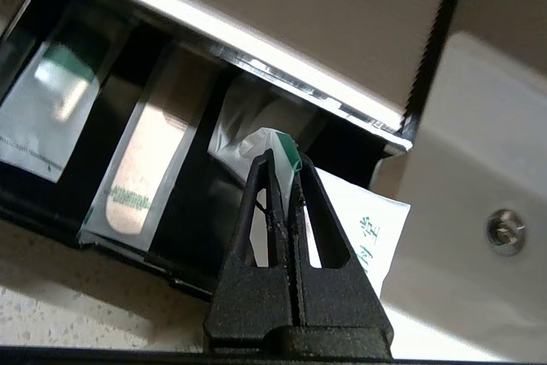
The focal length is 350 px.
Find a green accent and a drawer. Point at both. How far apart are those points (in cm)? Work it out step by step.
Green accent: at (122, 196), depth ~ 19.5 cm
Drawer: at (68, 148), depth ~ 19.3 cm
Gap in the image plane ~ 4.0 cm
Depth gap = 19.5 - 19.3 = 0.2 cm
Total distance = sqrt(gap in the image plane**2 + depth gap**2) = sqrt(4.0**2 + 0.2**2) = 4.0 cm
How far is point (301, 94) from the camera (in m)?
0.181
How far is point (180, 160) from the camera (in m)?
0.203
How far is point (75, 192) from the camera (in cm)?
19.3
